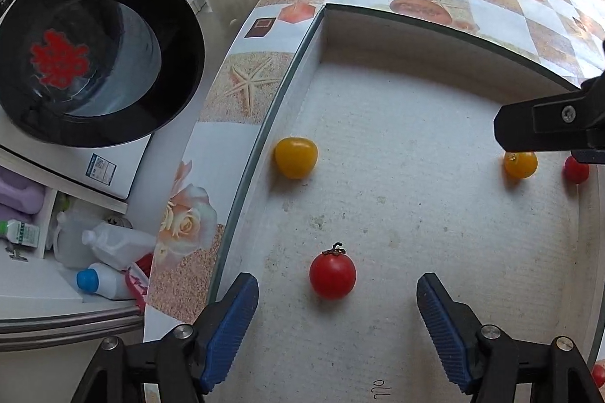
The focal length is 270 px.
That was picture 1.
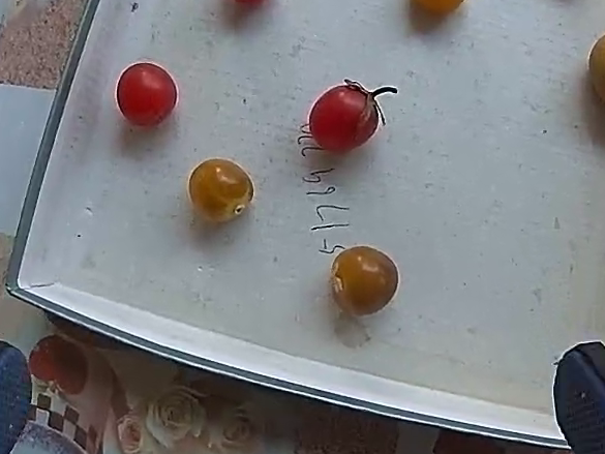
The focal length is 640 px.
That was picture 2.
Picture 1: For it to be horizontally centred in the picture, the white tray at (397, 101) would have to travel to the left.
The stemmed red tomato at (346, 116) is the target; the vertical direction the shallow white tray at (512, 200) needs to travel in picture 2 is up.
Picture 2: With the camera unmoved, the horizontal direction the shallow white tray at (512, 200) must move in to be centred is left.
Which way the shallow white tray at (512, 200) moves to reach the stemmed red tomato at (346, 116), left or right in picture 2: left.
